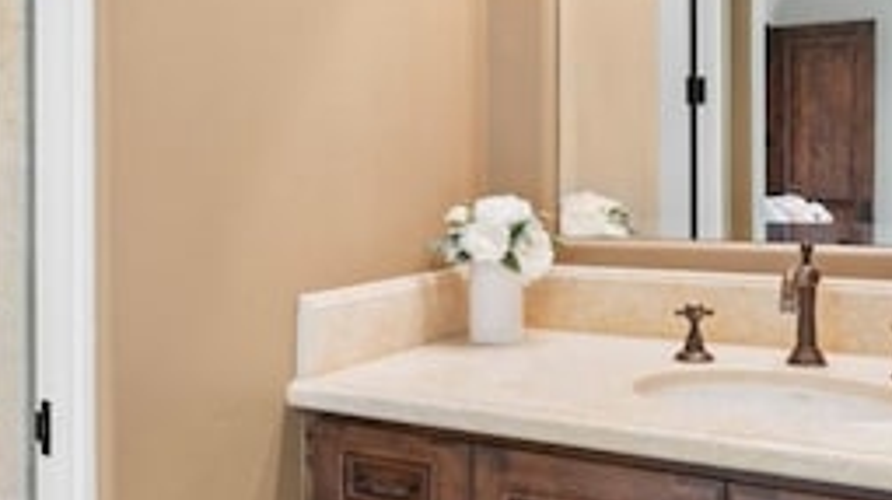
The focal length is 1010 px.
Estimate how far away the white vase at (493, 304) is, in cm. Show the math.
Edge pixels: (495, 263), (495, 346)
Physical size ≈ 15.7 cm
Size in pixels = 346 − 263 = 83 px
Depth = focal length × physical size ÷ size in pixels = 1010 × 15.7 ÷ 83 = 191.0 cm
